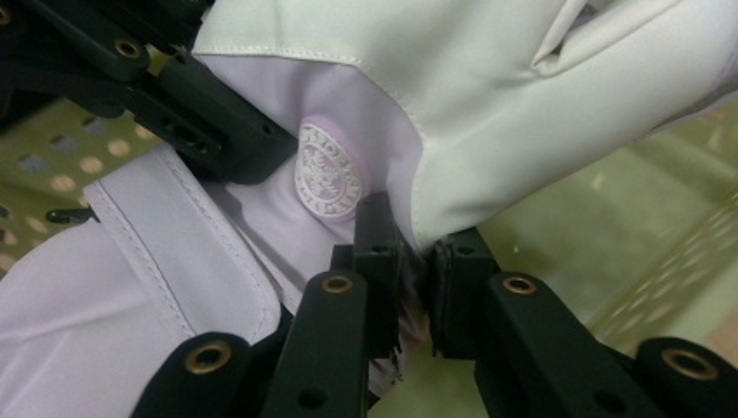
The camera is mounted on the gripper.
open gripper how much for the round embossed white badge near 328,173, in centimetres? Best guess: 1.9 centimetres.
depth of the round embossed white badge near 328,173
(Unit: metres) That's 0.107 metres.
